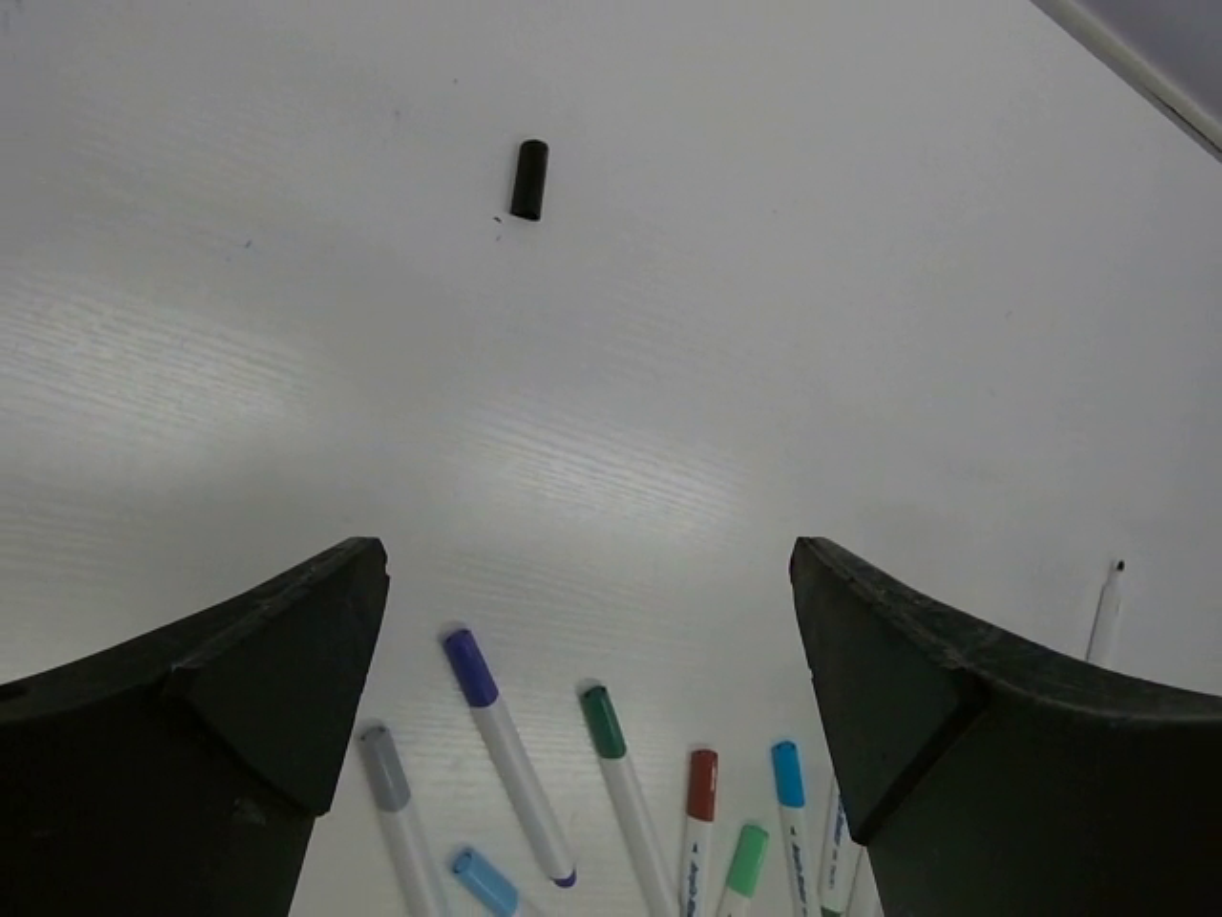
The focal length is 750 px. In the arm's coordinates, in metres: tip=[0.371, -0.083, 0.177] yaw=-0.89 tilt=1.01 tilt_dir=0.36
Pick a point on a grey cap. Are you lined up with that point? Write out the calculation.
Grey cap: pixel (384, 768)
Going straight down, the gripper lands at: (416, 527)
Gap right in the image: about -0.012 m
Gap up in the image: about -0.092 m
Image right, in the arm's axes = (cos(yaw), sin(yaw)) = (cos(-0.89), sin(-0.89)) = (0.629, -0.777)
Image up, in the arm's axes = (-sin(yaw), cos(yaw)) = (0.777, 0.629)
Move = gap right * image right + gap up * image up = -0.012 * (0.629, -0.777) + (-0.092) * (0.777, 0.629) = (-0.079, -0.049) m
Goal = tip + move = (0.371, -0.083) + (-0.079, -0.049) = (0.292, -0.132) m
Distance to move = sqrt((-0.079)^2 + (-0.049)^2) = 0.093 m
Lined up (within 0.02 m)? 0.093 >= 0.02, so no
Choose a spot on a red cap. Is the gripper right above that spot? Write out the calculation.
Red cap: pixel (701, 778)
Going straight down, the gripper lands at: (416, 527)
Gap right in the image: about 0.133 m
Gap up in the image: about -0.120 m
Image right, in the arm's axes = (cos(yaw), sin(yaw)) = (cos(-0.89), sin(-0.89)) = (0.629, -0.777)
Image up, in the arm's axes = (-sin(yaw), cos(yaw)) = (0.777, 0.629)
Move = gap right * image right + gap up * image up = 0.133 * (0.629, -0.777) + (-0.120) * (0.777, 0.629) = (-0.010, -0.179) m
Goal = tip + move = (0.371, -0.083) + (-0.010, -0.179) = (0.361, -0.262) m
Distance to move = sqrt((-0.010)^2 + (-0.179)^2) = 0.179 m
Lined up (within 0.02 m)? 0.179 >= 0.02, so no
